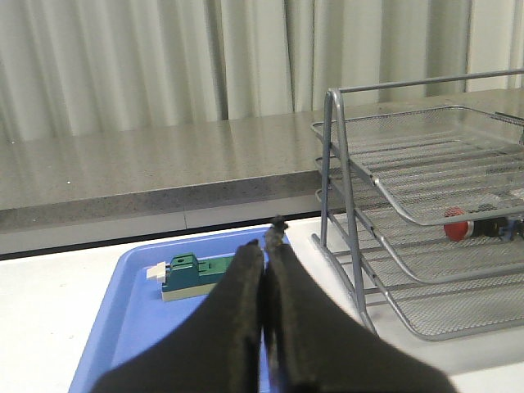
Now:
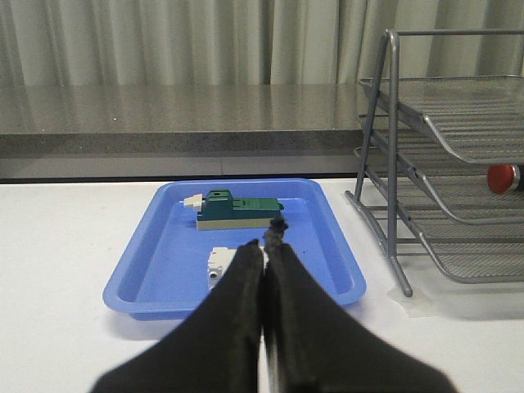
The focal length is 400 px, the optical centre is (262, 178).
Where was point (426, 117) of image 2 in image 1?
[375, 179]
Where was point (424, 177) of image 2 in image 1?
[382, 238]
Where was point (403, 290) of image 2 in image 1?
hidden
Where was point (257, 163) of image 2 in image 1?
[221, 212]
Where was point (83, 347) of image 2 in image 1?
out of view
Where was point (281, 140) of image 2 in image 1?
[242, 188]
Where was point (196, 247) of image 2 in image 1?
[163, 324]
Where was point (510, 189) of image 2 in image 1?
[466, 235]
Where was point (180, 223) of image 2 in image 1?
[145, 296]
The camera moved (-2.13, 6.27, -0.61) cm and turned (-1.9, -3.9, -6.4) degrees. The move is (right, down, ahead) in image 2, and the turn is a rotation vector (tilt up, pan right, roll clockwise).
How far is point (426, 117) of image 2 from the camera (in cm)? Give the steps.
In image 1: (375, 179)
Lens distortion: small
Corrected for the turn = (375, 179) rotated by (1.9, 3.9, 6.4) degrees = (405, 180)
Shift in y = 180 − 117 = 63 px
Pixels from centre = 180 − 178 = 2 px
Depth = (focal length × move down − pixels from centre × move ahead) ÷ shift = (400 × 6.27 − 2 × (-0.61)) ÷ 63 = (2508 − (-1.22)) ÷ 63 = 2509.22 ÷ 63 = 39.8 cm
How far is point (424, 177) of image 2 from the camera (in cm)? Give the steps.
In image 1: (382, 238)
Lens distortion: small
Corrected for the turn = (382, 238) rotated by (1.9, 3.9, 6.4) degrees = (405, 240)
Shift in y = 240 − 177 = 63 px
Pixels from centre = 240 − 178 = 62 px
Depth = (focal length × move down − pixels from centre × move ahead) ÷ shift = (400 × 6.27 − 62 × (-0.61)) ÷ 63 = (2508 − (-37.82)) ÷ 63 = 2545.82 ÷ 63 = 40.4 cm
